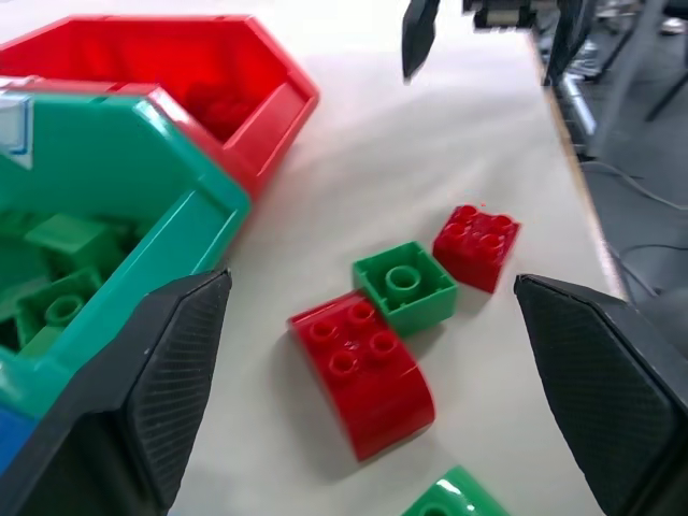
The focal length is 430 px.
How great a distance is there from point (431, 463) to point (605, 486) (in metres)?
0.072

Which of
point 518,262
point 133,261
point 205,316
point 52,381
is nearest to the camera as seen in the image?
point 205,316

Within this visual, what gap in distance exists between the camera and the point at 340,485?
0.132 m

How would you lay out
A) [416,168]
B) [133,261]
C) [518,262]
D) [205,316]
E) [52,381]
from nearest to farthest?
[205,316], [52,381], [133,261], [518,262], [416,168]

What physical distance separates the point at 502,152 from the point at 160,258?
0.212 meters

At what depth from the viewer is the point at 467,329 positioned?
17.1 centimetres

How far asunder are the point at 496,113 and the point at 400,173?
0.334 feet

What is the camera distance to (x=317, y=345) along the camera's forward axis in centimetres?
15.1

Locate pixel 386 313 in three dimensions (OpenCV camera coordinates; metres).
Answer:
(0.016, 0.020, 0.159)

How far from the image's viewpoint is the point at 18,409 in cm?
11.2

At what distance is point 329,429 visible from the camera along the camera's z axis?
14.6 centimetres

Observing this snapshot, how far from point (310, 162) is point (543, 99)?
184mm

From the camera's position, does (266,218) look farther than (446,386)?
Yes

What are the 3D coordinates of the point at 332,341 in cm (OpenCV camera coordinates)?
(-0.4, 2.9, 15.3)

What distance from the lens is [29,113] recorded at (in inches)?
7.36

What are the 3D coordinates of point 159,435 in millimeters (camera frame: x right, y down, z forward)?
(-28, 27, 64)

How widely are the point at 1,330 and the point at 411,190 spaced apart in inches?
8.12

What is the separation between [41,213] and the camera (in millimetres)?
223

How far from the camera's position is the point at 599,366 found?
71 millimetres

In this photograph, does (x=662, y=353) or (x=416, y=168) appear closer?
(x=662, y=353)

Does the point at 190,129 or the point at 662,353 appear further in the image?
the point at 190,129

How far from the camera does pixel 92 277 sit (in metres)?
0.175

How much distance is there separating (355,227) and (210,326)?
0.143 m
